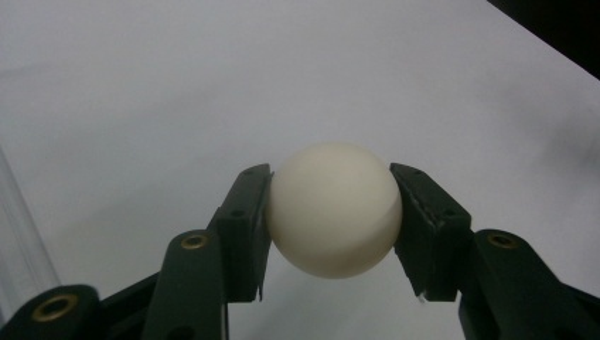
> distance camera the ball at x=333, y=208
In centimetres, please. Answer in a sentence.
In camera coordinates, the ball at x=333, y=208 has a depth of 6.6 cm.
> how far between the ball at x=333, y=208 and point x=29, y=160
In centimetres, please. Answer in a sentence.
The vector from the ball at x=333, y=208 to point x=29, y=160 has a length of 18.4 cm.
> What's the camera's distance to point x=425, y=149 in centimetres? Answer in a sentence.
The distance from the camera to point x=425, y=149 is 25.0 cm.
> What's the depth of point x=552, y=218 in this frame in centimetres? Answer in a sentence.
The estimated depth of point x=552, y=218 from the camera is 24.8 cm.
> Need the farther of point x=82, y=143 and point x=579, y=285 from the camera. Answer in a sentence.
Of point x=82, y=143 and point x=579, y=285, the one sitting further away is point x=579, y=285.
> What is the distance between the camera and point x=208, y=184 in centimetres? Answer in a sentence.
Measured from the camera, point x=208, y=184 is 18.6 cm away.
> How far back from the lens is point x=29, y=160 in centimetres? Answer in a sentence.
The distance from the camera to point x=29, y=160 is 16.5 cm.
